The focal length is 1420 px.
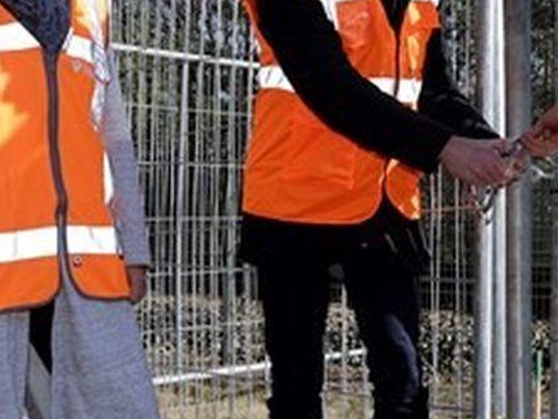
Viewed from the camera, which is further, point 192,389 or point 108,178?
point 192,389

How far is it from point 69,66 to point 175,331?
192 centimetres

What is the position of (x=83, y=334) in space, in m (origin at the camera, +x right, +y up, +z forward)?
(-0.39, -0.25, 2.83)

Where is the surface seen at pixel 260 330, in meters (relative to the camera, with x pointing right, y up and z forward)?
(-0.06, -0.40, 4.81)

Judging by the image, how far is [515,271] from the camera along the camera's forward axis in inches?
141

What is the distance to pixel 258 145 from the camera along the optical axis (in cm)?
350

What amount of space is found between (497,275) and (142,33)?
167cm

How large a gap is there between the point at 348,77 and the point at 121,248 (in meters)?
0.66

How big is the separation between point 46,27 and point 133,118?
1877 mm

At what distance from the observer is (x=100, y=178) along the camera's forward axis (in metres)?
2.98

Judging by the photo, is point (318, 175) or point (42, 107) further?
point (318, 175)

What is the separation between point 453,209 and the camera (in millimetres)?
3785

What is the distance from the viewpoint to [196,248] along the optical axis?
4.60 metres

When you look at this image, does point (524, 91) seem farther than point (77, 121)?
Yes

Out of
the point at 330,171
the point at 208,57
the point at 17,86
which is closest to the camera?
the point at 17,86

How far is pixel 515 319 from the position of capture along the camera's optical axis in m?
3.59

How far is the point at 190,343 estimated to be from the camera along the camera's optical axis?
4689mm

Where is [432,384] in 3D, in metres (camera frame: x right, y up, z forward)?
(0.44, -0.51, 4.22)

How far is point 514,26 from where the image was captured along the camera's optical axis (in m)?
3.53

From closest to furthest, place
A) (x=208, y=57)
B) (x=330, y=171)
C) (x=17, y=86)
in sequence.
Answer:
(x=17, y=86) < (x=330, y=171) < (x=208, y=57)

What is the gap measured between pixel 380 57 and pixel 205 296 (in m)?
1.46

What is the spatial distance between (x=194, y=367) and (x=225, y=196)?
23.4 inches

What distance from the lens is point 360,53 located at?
3405 millimetres
